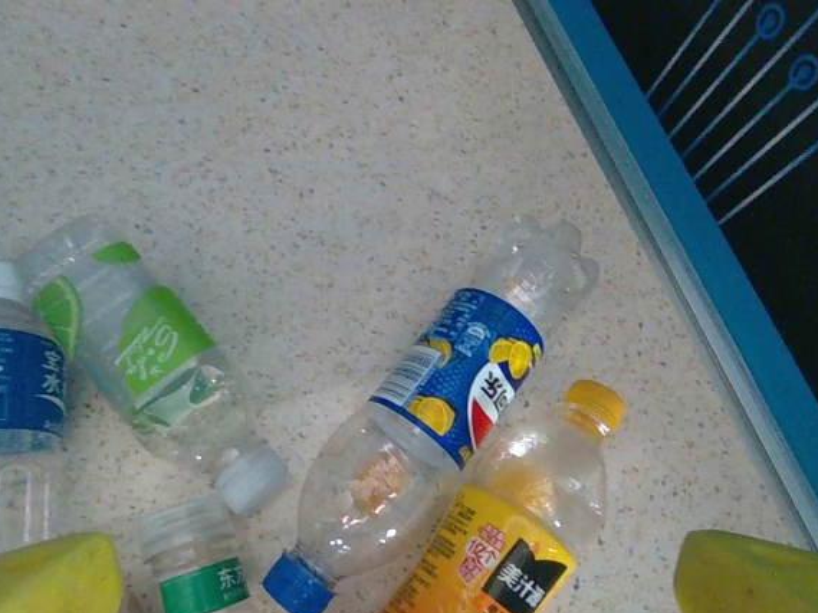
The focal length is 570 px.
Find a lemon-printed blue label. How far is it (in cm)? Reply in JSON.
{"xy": [466, 367], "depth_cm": 26.2}
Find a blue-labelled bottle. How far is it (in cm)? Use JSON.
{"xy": [383, 475], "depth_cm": 24.9}
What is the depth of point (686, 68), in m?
0.369
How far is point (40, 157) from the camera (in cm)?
34.2
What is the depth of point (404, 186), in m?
0.358
